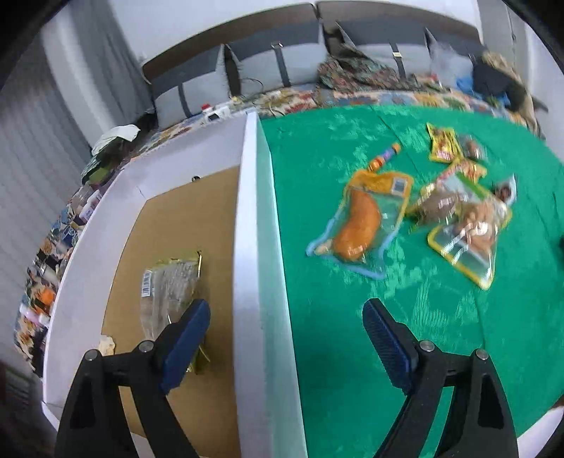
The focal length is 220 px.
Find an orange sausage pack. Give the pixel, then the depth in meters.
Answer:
(363,225), 0.226 meters

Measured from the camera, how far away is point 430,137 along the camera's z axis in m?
0.323

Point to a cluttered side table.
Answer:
[49,253]

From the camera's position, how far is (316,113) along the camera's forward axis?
47.9cm

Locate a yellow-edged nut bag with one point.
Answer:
(472, 229)

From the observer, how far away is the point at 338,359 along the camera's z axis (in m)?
0.165

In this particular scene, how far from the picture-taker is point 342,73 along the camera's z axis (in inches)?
32.76

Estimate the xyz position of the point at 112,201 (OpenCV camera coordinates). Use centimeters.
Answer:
(-31.5, -7.3, 30.1)

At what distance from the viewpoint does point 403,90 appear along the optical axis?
2.333 ft

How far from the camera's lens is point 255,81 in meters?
0.977

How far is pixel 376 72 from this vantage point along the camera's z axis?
0.774 m

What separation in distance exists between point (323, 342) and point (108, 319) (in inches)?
12.64

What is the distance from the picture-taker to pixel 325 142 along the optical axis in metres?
0.380

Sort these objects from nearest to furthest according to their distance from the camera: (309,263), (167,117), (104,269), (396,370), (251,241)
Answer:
1. (396,370)
2. (251,241)
3. (309,263)
4. (104,269)
5. (167,117)

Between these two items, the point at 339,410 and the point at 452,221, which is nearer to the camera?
the point at 339,410

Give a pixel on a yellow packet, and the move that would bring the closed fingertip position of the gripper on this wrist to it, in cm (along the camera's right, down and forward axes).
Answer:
(442,144), offset (29.0, -21.3, 15.9)

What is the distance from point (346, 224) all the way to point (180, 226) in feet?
0.837

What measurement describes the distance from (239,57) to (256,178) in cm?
128.8

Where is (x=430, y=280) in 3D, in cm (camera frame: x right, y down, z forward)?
(14.9, 4.0, 18.2)

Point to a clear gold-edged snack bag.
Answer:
(169,292)

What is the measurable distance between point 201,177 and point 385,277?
0.355 m

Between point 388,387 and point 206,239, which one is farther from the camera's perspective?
point 206,239

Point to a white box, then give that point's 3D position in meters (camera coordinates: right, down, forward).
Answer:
(248,218), at (-0.025, -0.016, 0.149)
